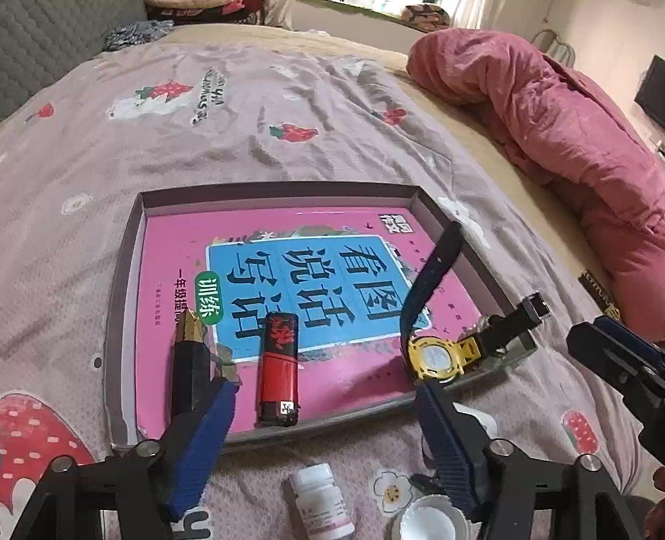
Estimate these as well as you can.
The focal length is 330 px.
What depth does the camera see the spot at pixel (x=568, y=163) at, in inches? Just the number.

19.5

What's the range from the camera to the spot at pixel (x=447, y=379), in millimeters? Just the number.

206

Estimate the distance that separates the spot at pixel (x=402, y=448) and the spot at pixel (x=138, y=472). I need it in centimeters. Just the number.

17.7

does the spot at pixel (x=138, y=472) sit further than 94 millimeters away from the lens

No

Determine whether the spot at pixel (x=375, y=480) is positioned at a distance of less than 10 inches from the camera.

Yes

